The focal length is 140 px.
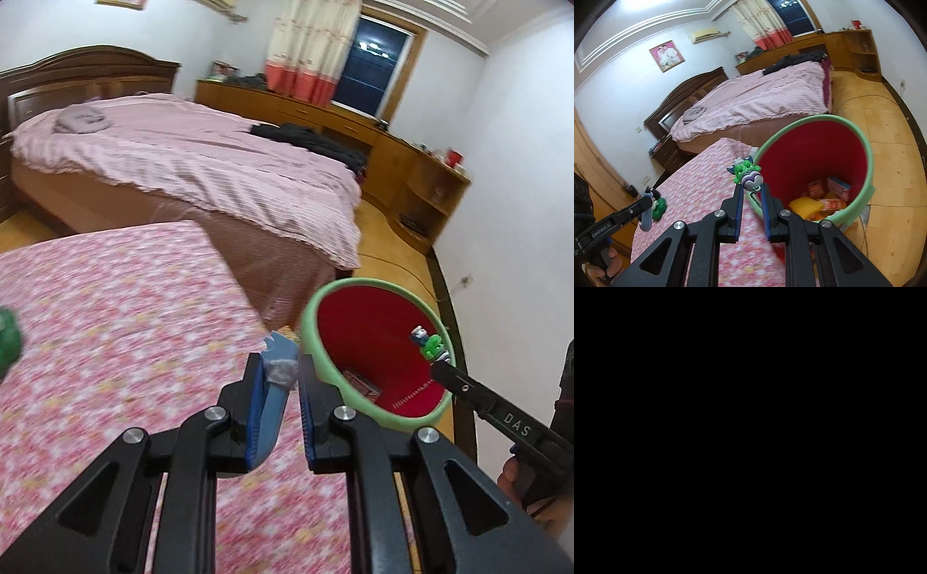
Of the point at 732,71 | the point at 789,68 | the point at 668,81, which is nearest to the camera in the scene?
the point at 789,68

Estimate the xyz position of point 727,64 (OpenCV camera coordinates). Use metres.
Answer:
(-0.601, -2.234, 2.826)

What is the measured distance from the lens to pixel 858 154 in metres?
0.21

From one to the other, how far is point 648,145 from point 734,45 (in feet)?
10.79

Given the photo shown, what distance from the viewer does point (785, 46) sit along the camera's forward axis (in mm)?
2081

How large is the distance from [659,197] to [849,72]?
2.92 meters

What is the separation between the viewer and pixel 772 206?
86mm

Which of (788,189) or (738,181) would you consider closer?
(738,181)

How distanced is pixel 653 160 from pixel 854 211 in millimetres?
2441

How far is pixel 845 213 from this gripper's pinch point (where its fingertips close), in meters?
0.13

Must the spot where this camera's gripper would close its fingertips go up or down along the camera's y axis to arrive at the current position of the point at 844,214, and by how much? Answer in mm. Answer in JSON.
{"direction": "down", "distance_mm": 43}

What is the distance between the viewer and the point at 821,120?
0.882 feet

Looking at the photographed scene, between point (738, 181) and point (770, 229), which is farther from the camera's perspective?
point (738, 181)

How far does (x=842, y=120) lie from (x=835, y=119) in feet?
0.06

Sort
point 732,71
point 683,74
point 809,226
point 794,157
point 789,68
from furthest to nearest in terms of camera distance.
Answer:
point 732,71 > point 683,74 > point 789,68 > point 794,157 > point 809,226

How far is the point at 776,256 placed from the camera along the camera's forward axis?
0.16 m

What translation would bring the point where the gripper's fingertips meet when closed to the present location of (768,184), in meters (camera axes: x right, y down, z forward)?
(0.042, 0.037, 0.189)

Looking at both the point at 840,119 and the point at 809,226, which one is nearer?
the point at 809,226

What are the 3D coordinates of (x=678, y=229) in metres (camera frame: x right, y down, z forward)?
(-0.042, 0.044, 0.061)

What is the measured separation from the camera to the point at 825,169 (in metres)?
0.36

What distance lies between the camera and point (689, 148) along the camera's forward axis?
1625 mm

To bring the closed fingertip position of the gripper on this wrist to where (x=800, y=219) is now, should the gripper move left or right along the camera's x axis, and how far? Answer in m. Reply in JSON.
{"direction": "right", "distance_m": 0.028}

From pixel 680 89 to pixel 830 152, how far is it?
8.492ft

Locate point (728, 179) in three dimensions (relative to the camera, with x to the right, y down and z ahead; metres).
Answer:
(-0.055, 0.061, 0.317)

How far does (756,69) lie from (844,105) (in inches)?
95.85

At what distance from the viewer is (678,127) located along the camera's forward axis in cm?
170.7

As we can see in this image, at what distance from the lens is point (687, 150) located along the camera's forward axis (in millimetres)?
1740
